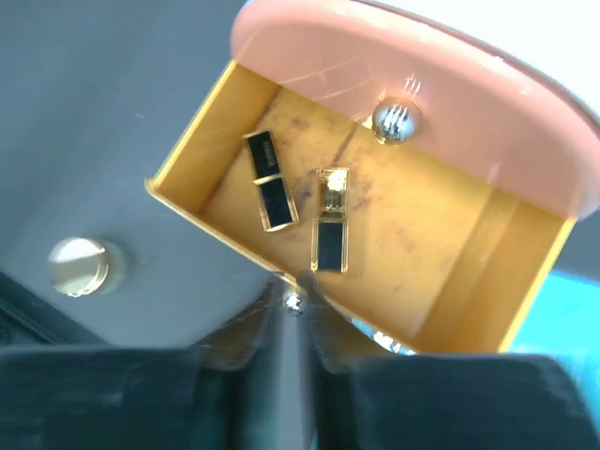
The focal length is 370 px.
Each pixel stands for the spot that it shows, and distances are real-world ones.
Straight-line distance, point (56, 299) to point (268, 125)?
The vector from point (56, 299) to point (268, 125) has a length of 30.6 cm.
camera to point (141, 79) distance pls
In camera coordinates, point (141, 79) has a depth of 42.1 cm.
Measure the straight-line distance from point (92, 46) to point (141, 79).
Between point (92, 46) and point (141, 79), the distance is 7.9 cm.
How far is point (334, 22) from me, looking through this camera?
In camera coordinates, point (334, 22) has a depth of 14.8 cm.
Report the depth value at point (268, 125).
Point (268, 125) is at a depth of 29.4 cm.
Estimate depth: point (92, 46).
The scene depth at point (92, 46) is 43.3 cm.
